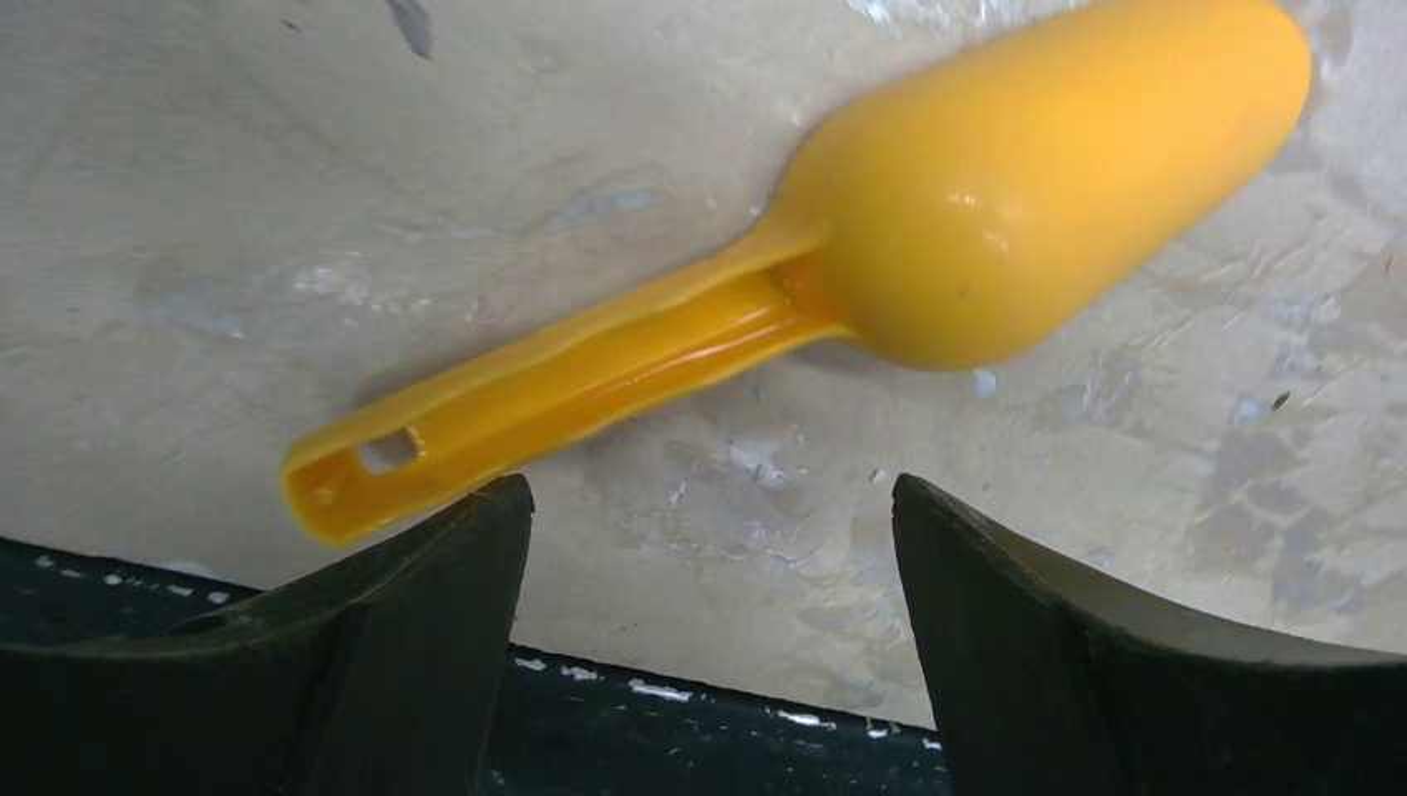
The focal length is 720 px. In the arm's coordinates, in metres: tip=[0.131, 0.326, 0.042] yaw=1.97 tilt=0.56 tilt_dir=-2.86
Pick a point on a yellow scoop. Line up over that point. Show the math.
Yellow scoop: at (989, 186)
Where the gripper would land: (698, 476)
Gap right in the picture ~ 0.048 m
Gap up in the picture ~ 0.069 m
Picture right, in the arm's axes = (cos(yaw), sin(yaw)) = (cos(1.97), sin(1.97)) = (-0.389, 0.921)
Picture up, in the arm's axes = (-sin(yaw), cos(yaw)) = (-0.921, -0.389)
Move = gap right * picture right + gap up * picture up = 0.048 * (-0.389, 0.921) + 0.069 * (-0.921, -0.389) = (-0.082, 0.017) m
New position = tip + move = (0.131, 0.326) + (-0.082, 0.017) = (0.049, 0.343) m
Length of the move = sqrt((-0.082)**2 + 0.017**2) = 0.084 m
Lined up before moving (within 0.02 m)? 0.084 >= 0.02, so no
